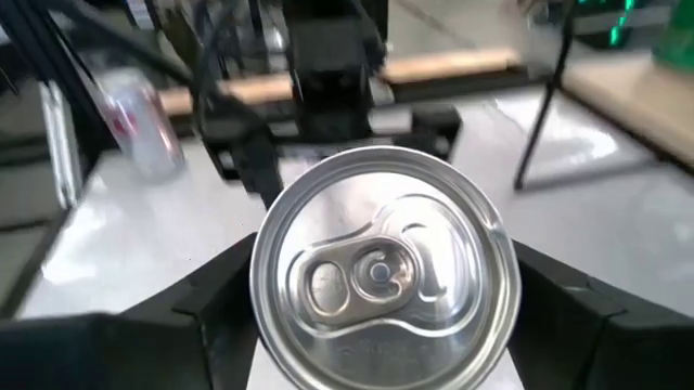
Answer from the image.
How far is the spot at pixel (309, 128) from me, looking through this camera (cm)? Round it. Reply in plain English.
Looking through the camera, the spot at pixel (309, 128) is about 24 cm away.
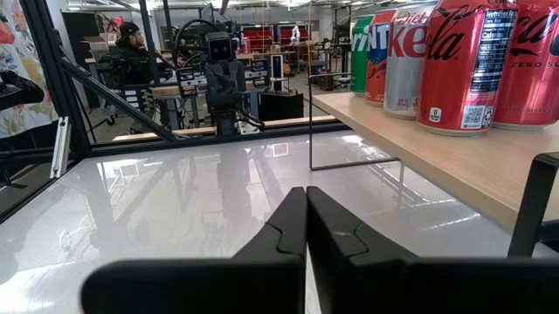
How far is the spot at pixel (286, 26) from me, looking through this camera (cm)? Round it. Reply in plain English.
Looking through the camera, the spot at pixel (286, 26) is about 367 cm away.
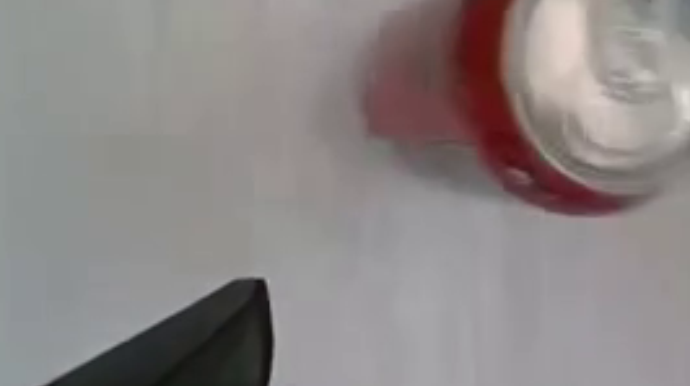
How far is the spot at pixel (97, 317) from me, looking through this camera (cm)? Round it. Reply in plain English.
Looking through the camera, the spot at pixel (97, 317) is about 27 cm away.
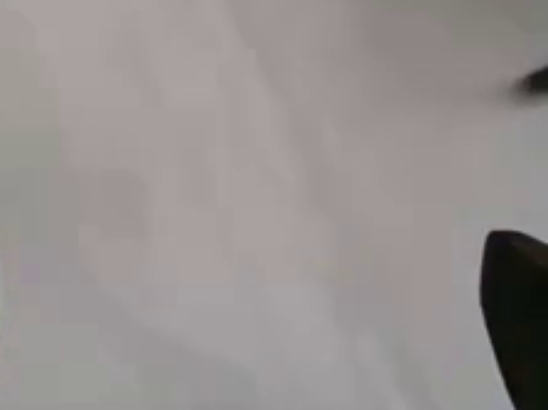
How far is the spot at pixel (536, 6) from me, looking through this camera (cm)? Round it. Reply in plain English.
Looking through the camera, the spot at pixel (536, 6) is about 41 cm away.
